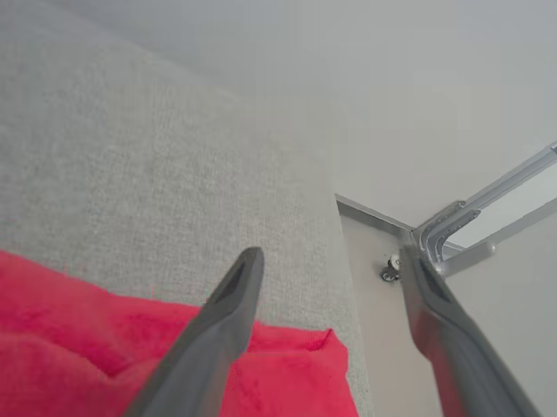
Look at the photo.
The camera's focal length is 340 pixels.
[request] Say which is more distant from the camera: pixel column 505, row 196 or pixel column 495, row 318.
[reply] pixel column 505, row 196
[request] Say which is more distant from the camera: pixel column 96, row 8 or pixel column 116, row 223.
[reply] pixel column 96, row 8
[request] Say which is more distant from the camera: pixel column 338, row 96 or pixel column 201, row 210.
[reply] pixel column 338, row 96
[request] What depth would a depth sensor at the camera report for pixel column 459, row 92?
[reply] 606 millimetres
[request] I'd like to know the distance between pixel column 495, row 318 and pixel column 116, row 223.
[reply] 796 millimetres
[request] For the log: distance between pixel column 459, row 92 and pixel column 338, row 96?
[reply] 230 millimetres
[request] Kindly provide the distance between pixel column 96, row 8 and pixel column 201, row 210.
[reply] 473 millimetres
